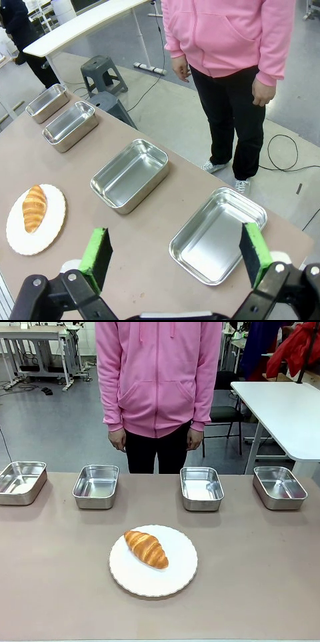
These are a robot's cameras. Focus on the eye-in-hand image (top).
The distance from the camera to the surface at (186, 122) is 2020mm.
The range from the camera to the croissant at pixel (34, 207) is 587mm.
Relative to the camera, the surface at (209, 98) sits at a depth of 1099mm.
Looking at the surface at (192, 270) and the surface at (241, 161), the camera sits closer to the surface at (192, 270).
